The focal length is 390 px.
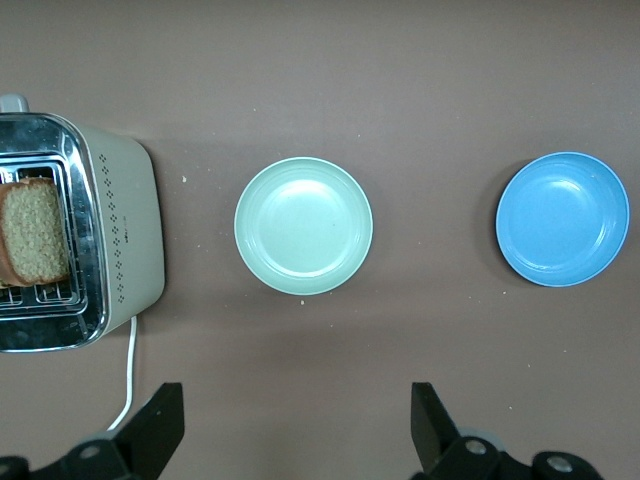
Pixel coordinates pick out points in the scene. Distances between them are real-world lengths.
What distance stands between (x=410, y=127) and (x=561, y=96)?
225 millimetres

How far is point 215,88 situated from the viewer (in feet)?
1.807

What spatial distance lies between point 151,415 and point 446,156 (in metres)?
0.536

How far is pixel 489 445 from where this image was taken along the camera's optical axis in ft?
0.341

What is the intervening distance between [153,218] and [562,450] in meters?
0.737

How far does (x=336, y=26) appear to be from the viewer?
54.3cm

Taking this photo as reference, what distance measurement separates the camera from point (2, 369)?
0.594 m

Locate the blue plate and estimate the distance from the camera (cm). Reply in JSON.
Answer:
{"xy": [563, 218], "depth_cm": 57.1}

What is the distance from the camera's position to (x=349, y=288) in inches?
23.24

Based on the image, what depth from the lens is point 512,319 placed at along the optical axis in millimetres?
600

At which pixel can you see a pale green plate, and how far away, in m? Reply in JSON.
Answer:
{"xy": [303, 225], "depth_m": 0.571}

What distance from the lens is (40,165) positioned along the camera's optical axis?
0.385 m

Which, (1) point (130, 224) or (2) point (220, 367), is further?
(2) point (220, 367)

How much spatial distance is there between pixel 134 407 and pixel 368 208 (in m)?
0.478

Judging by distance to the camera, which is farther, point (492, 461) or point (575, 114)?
point (575, 114)

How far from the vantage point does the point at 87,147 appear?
0.397 metres

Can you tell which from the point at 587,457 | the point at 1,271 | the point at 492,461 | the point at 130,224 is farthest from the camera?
the point at 587,457

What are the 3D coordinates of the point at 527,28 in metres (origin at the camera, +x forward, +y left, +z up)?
(0.548, -0.292, 0.308)

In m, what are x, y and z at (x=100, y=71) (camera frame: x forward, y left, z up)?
(0.545, 0.316, 0.245)
